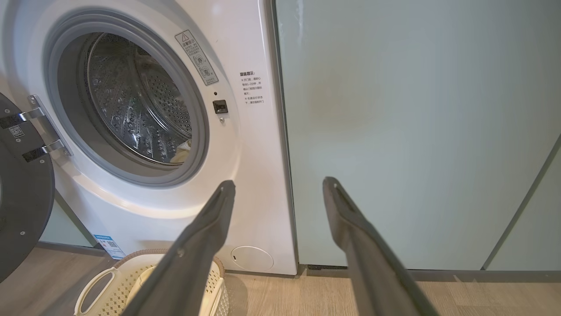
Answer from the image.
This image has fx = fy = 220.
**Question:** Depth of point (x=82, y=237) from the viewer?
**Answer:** 0.626 m

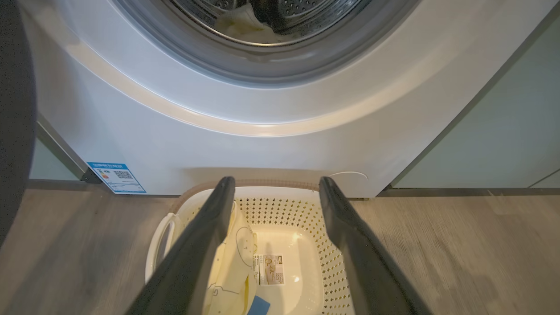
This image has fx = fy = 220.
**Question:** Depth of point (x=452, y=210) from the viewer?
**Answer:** 0.583 m

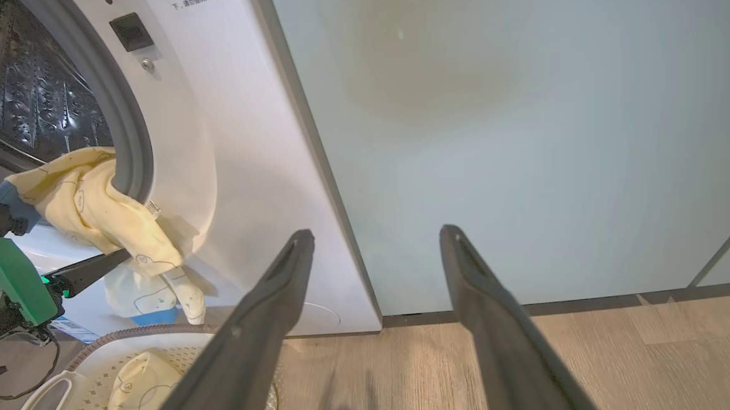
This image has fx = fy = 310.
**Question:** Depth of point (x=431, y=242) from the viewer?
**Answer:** 0.331 m

